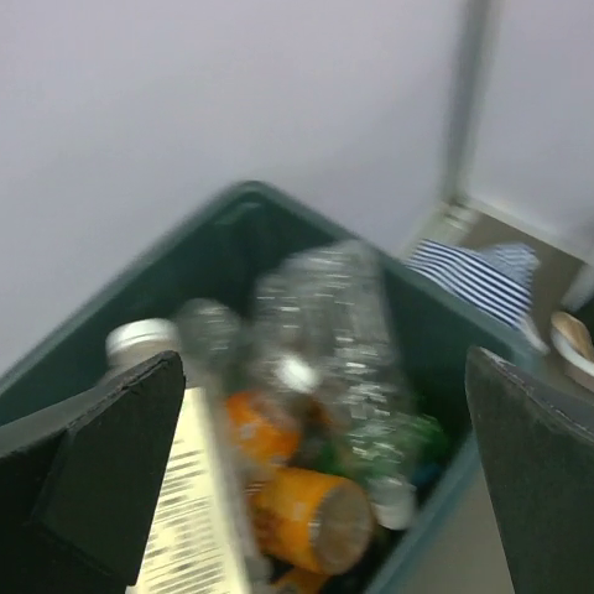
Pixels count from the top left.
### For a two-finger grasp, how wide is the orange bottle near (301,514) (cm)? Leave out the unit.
8.8

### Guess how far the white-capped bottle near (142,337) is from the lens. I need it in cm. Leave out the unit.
32.3

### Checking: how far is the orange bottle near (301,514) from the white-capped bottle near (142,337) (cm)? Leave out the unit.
15.9

